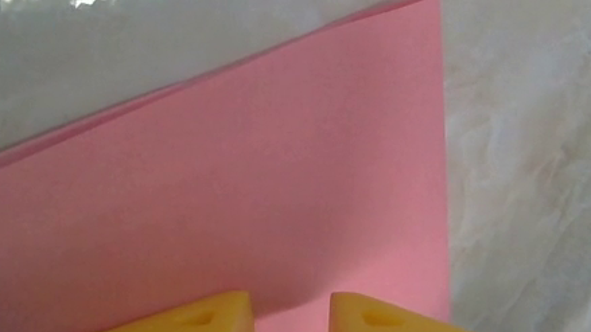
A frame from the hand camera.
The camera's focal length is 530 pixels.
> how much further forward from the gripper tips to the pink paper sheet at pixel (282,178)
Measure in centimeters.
0.6 cm
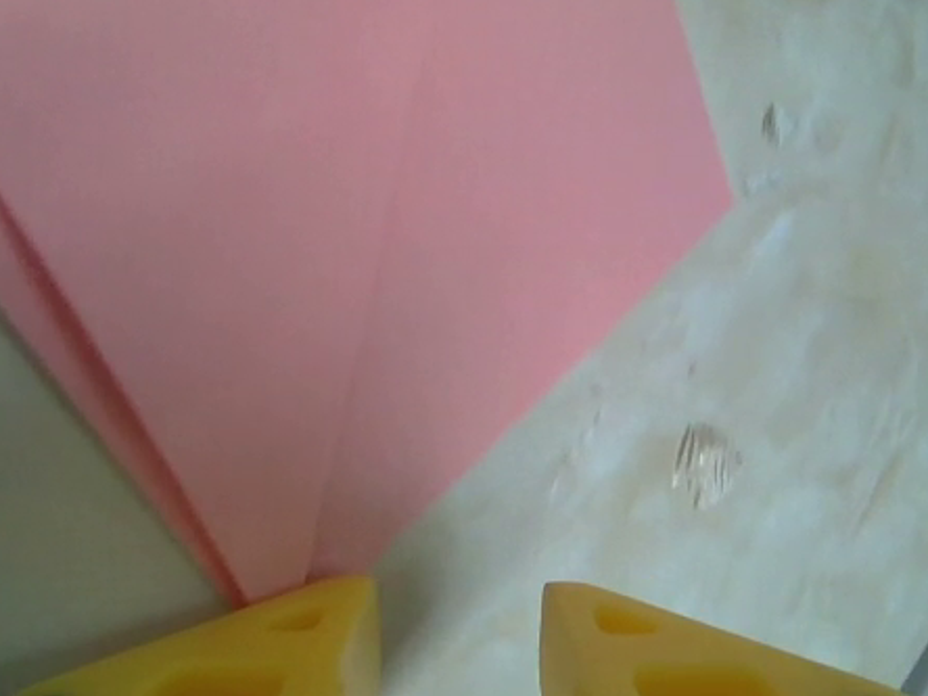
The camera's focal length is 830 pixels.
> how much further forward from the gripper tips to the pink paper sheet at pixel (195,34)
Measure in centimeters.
1.1 cm
